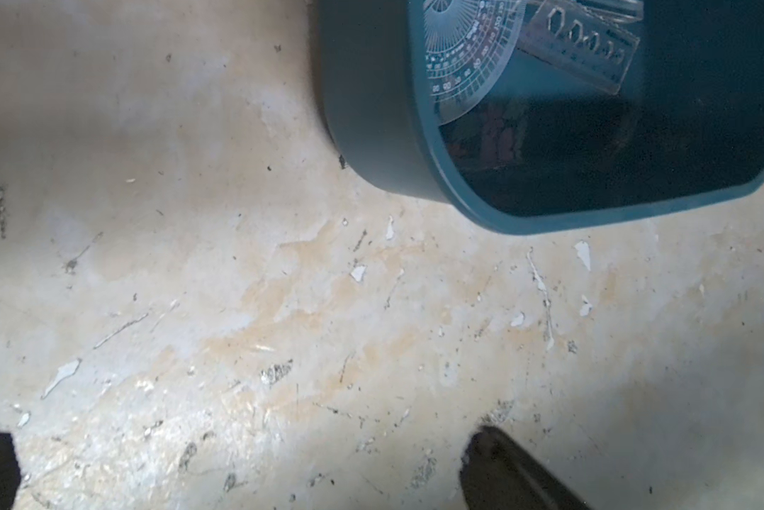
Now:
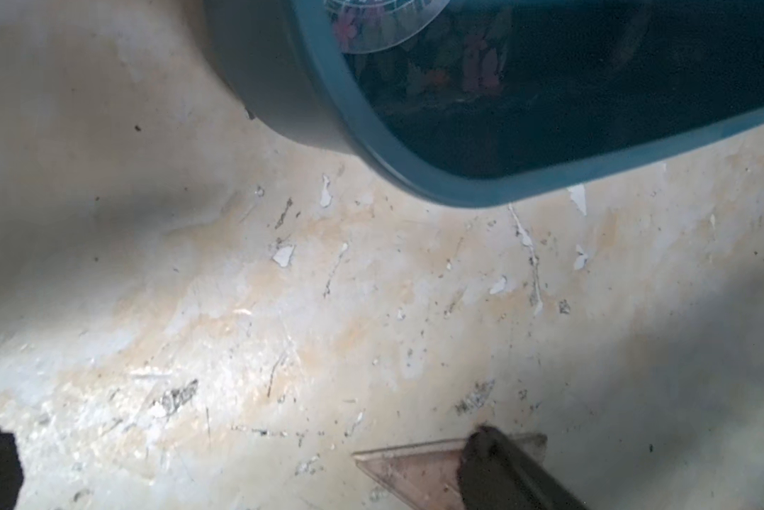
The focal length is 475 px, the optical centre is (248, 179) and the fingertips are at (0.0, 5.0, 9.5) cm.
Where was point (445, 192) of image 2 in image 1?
[490, 219]
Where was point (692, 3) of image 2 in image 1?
[673, 104]
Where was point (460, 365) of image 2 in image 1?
[486, 383]
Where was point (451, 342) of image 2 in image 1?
[479, 361]
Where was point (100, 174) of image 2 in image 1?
[243, 198]
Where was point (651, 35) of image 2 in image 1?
[641, 129]
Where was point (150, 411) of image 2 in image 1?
[259, 378]
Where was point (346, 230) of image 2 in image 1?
[403, 259]
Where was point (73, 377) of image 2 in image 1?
[212, 343]
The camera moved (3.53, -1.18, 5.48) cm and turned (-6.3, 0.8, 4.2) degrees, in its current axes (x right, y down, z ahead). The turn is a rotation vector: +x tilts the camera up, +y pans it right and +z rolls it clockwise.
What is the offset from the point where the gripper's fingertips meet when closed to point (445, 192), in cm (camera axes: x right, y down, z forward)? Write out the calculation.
Match in image 1: (490, 219)
Lens distortion: small
Without the rotation = (490, 219) rotated by (6.3, -0.8, -4.2) degrees = (482, 149)
Parallax in y = 149 - 192 = -43 px
Pixels from centre = 149 - 179 = -30 px
Depth = (focal length × move down - pixels from centre × move ahead) / parallax = (475 × (-1.18) - (-30) × 5.48) / (-43) = (-560.5 - (-164.4)) / (-43) = -396.1 / (-43) = 9.2 cm
Right of the camera = (x - centre x) × depth / focal length = (445 - 248) × 9.2 / 475 = 3.8 cm
Down from the camera = (y - centre y) × depth / focal length = (192 - 179) × 9.2 / 475 = 0.3 cm
Offset = (right, down, depth) - fingertips = (3.8, 0.3, 9.2) - (0.0, 5.0, 9.5) = (3.8, -4.7, -0.3) cm
If I closed now, would that point be between the fingertips? no
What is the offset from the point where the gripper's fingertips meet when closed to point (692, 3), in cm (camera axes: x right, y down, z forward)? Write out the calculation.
Match in image 1: (673, 104)
Lens distortion: small
Without the rotation = (673, 104) rotated by (6.3, -0.8, -4.2) degrees = (664, 19)
Parallax in x = 664 - 692 = -28 px
Pixels from centre = 664 - 248 = 416 px
Depth = (focal length × move right - pixels from centre × move ahead) / parallax = (475 × 3.53 - 416 × 5.48) / (-28) = (1676.75 - 2279.68) / (-28) = -602.93 / (-28) = 21.5 cm
Right of the camera ≈ 20.2 cm
Down from the camera ≈ -7.5 cm
Offset = (right, down, depth) - fingertips = (20.2, -7.5, 21.5) - (0.0, 5.0, 9.5) = (20.2, -12.5, 12.0) cm
If I closed now, would that point be between the fingertips? no
